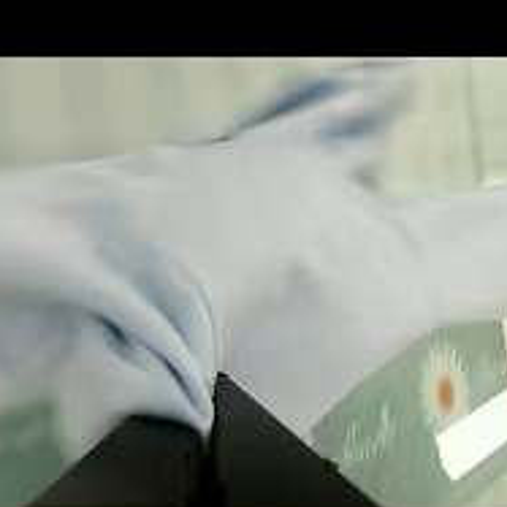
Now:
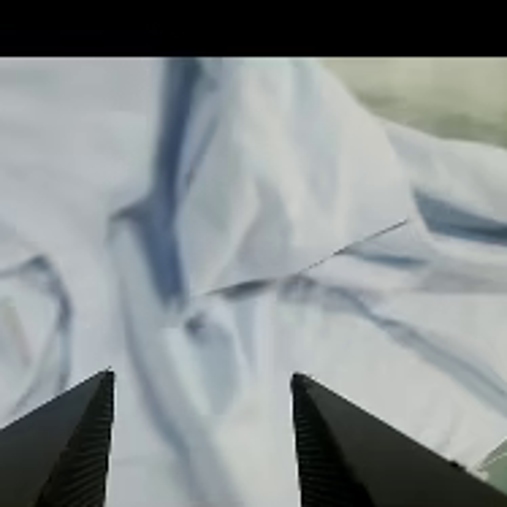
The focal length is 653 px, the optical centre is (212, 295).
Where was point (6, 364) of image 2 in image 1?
out of view
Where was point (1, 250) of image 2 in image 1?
out of view
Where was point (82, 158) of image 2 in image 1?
out of view
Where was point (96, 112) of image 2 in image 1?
out of view
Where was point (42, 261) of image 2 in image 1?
out of view
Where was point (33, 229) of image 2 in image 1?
out of view
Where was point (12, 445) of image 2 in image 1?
on the gripper
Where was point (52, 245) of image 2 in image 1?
out of view
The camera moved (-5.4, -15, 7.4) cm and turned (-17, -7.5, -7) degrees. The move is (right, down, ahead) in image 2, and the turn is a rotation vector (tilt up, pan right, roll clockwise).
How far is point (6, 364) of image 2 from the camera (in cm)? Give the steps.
Match in image 1: out of view, so can't triangulate
Depth: about 29.4 cm
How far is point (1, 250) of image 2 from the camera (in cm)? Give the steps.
Match in image 1: out of view, so can't triangulate
Depth: about 28.1 cm
